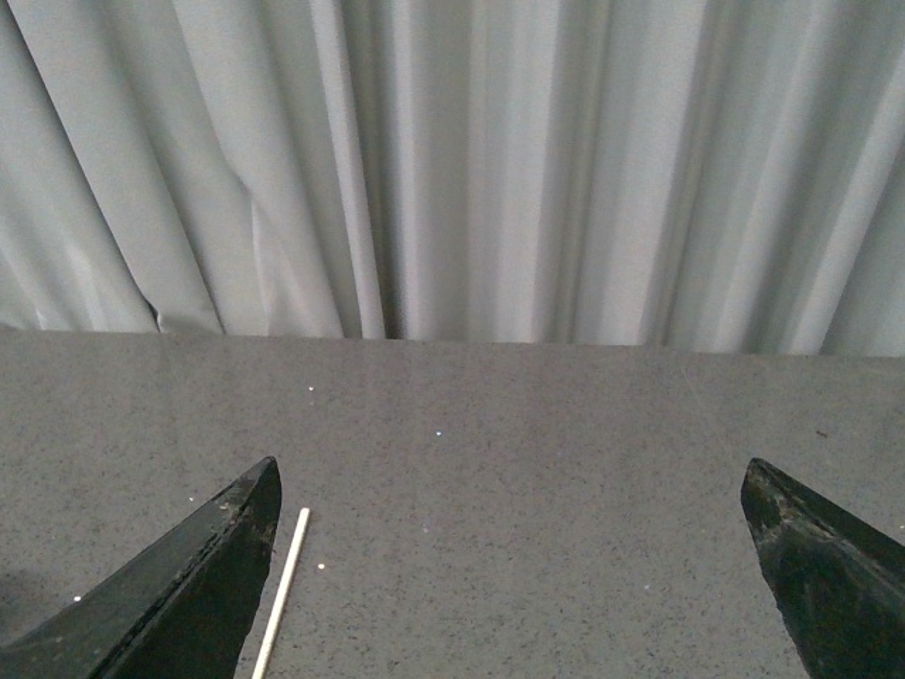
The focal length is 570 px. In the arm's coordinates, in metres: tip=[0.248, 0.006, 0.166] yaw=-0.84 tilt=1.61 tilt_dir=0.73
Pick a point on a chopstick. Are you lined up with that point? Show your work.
Chopstick: at (280, 596)
Where the gripper would land if it went straight down: below the image
Gap right in the image ≈ -0.134 m
Gap up in the image ≈ 0.186 m
Image right, in the arm's axes = (cos(yaw), sin(yaw)) = (cos(-0.84), sin(-0.84)) = (0.667, -0.745)
Image up, in the arm's axes = (-sin(yaw), cos(yaw)) = (0.745, 0.667)
Move = gap right · image right + gap up · image up = -0.134 · (0.667, -0.745) + 0.186 · (0.745, 0.667) = (0.049, 0.224) m
Target = tip + move = (0.248, 0.006) + (0.049, 0.224) = (0.297, 0.230) m
Length of the move = √(0.049² + 0.224²) = 0.229 m
Lined up (within 0.02 m)? 0.229 ≥ 0.02, so no
